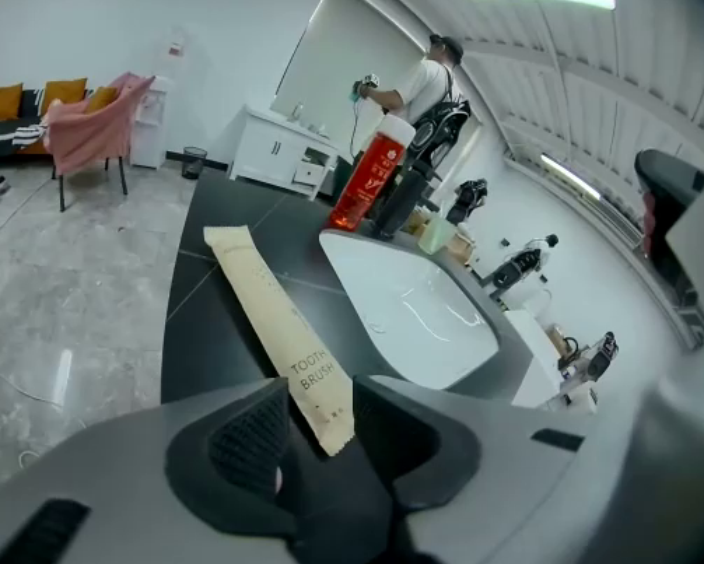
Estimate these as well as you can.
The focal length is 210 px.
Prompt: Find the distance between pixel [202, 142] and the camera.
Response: About 5.4 ft.

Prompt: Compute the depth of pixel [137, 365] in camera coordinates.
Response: About 1.7 ft.

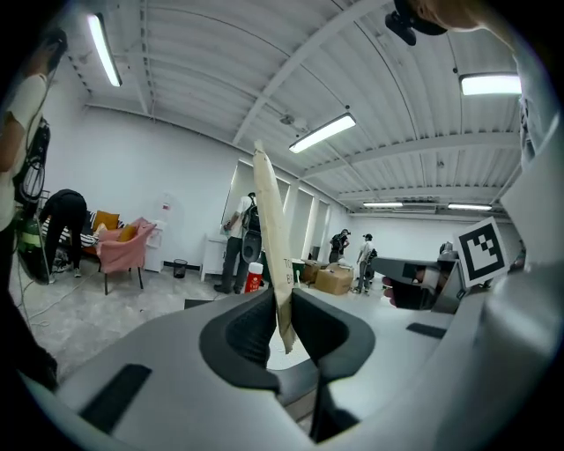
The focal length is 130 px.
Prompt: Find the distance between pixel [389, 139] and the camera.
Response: About 5.1 ft.

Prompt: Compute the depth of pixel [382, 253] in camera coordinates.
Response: About 13.2 ft.

